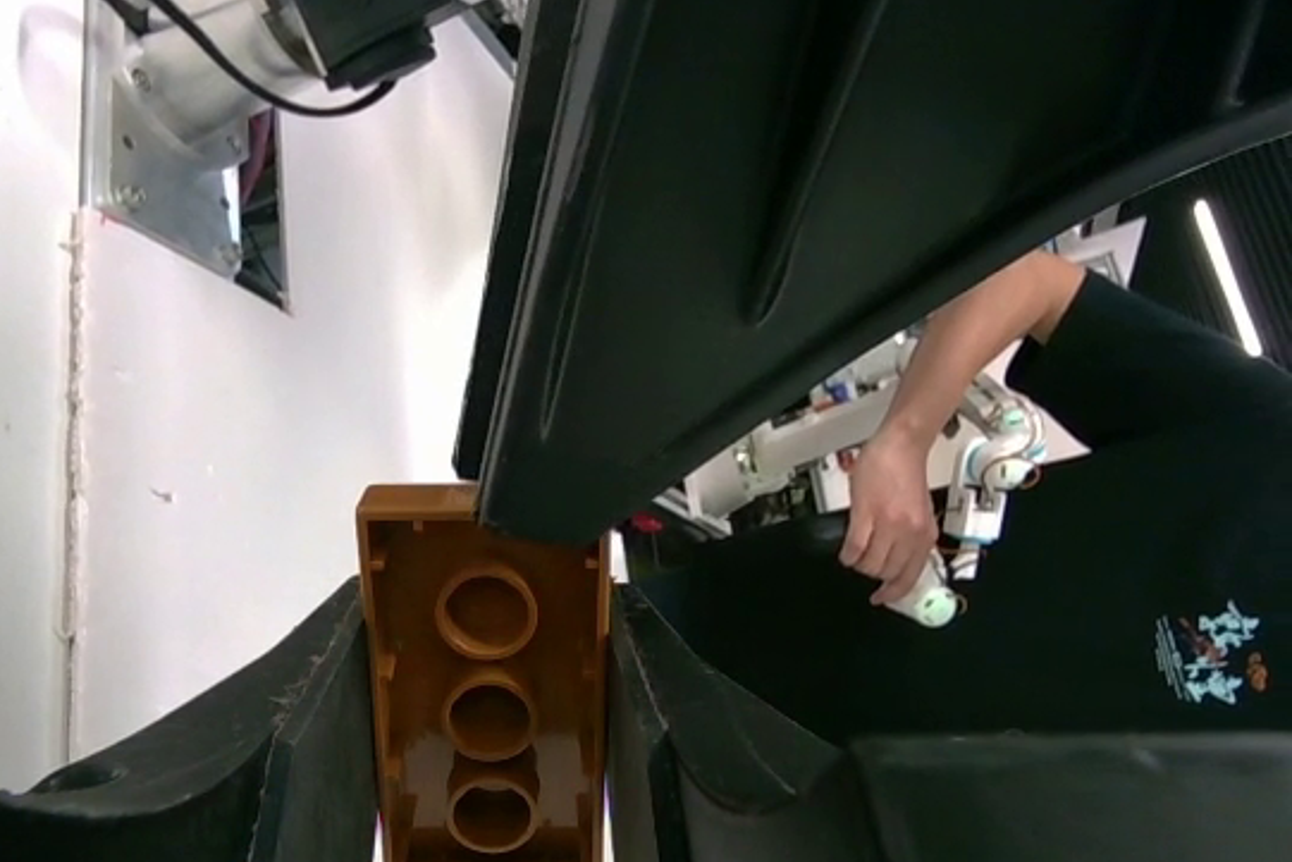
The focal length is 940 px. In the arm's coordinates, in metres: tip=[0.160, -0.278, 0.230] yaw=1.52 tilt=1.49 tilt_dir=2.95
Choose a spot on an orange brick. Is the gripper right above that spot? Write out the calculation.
Orange brick: at (488, 734)
Spot straight below the gripper: left of the image
Offset right in the image ≈ -0.005 m (measured in the arm's xy plane; from this camera angle, the point appears right of the landing spot)
Offset up in the image ≈ -0.023 m
Image right, in the arm's axes = (cos(yaw), sin(yaw)) = (cos(1.52), sin(1.52)) = (0.051, 0.999)
Image up, in the arm's axes = (-sin(yaw), cos(yaw)) = (-0.999, 0.051)
Move = offset right · image right + offset up · image up = -0.005 · (0.051, 0.999) + (-0.023) · (-0.999, 0.051) = (0.023, -0.006) m
Goal = tip + move = (0.160, -0.278) + (0.023, -0.006) = (0.183, -0.284) m
Length of the move = √(0.023² + (-0.006)²) = 0.024 m
Lined up (within 0.02 m)? 0.024 ≥ 0.02, so no
